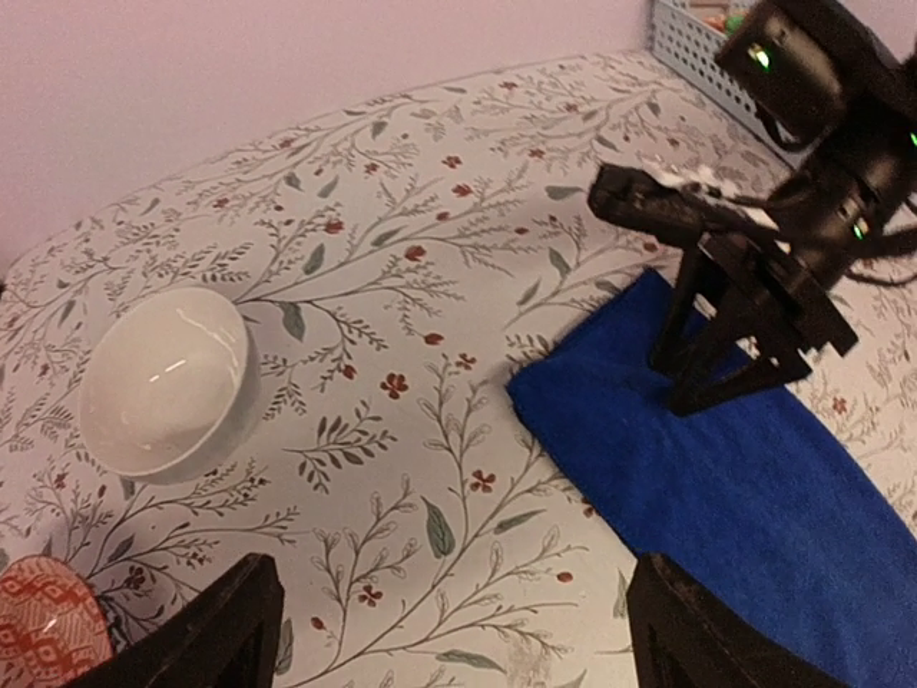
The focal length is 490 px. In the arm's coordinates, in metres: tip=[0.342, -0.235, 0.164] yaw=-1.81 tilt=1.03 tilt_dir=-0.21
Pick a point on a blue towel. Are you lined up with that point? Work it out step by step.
Blue towel: pixel (742, 490)
Going straight down, the gripper lands at: (472, 607)
Offset right in the picture ≈ 0.155 m
Offset up in the picture ≈ 0.048 m
Picture right, in the arm's axes = (cos(yaw), sin(yaw)) = (cos(-1.81), sin(-1.81)) = (-0.237, -0.972)
Picture up, in the arm's axes = (-sin(yaw), cos(yaw)) = (0.972, -0.237)
Move = offset right × picture right + offset up × picture up = 0.155 × (-0.237, -0.972) + 0.048 × (0.972, -0.237) = (0.010, -0.162) m
Target = tip + move = (0.342, -0.235) + (0.010, -0.162) = (0.352, -0.397) m
Length of the move = √(0.010² + (-0.162)²) = 0.162 m
Lined up (within 0.02 m)? 0.162 ≥ 0.02, so no
